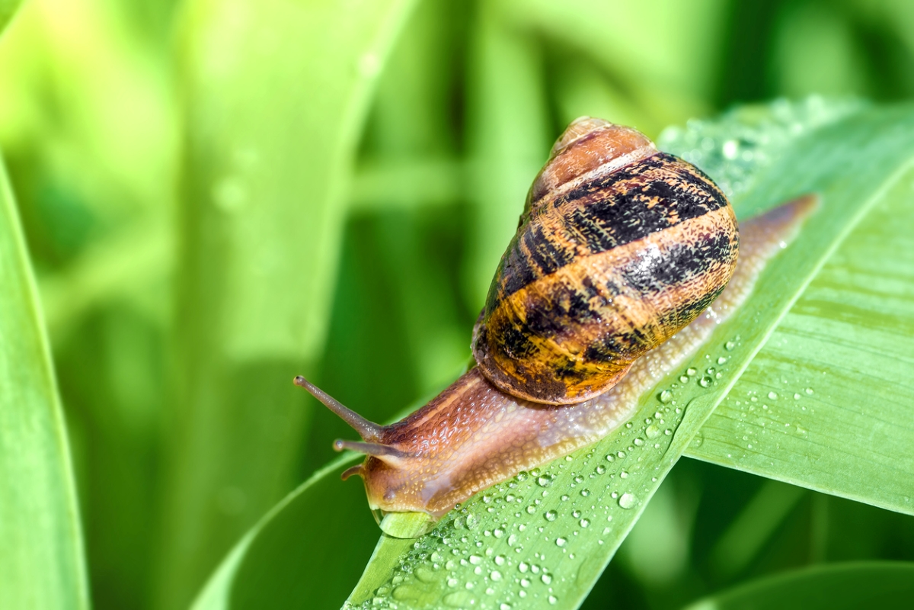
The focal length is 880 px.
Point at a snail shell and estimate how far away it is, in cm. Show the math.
Pixel: (602, 265)
Edges: (508, 391), (678, 158)
Span in the image = sqrt((678 - 508)^2 + (391 - 158)^2) = 288 px
Actual span ≈ 2.9 cm
Distance from the camera = focal length * actual span / span in the image = 880 * 2.9 / 288 = 8.9 cm
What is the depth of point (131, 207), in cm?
12.3
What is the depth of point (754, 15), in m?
0.13
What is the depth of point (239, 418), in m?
0.10
